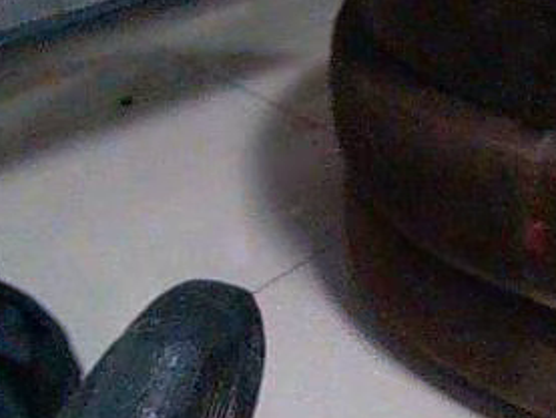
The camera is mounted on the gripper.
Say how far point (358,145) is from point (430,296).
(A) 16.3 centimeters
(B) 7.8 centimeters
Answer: A
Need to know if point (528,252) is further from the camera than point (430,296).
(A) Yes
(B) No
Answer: B
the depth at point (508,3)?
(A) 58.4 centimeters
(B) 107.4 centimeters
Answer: A
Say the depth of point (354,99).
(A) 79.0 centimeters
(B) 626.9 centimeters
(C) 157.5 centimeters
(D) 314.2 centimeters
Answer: A
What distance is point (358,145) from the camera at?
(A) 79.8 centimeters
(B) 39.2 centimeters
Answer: A
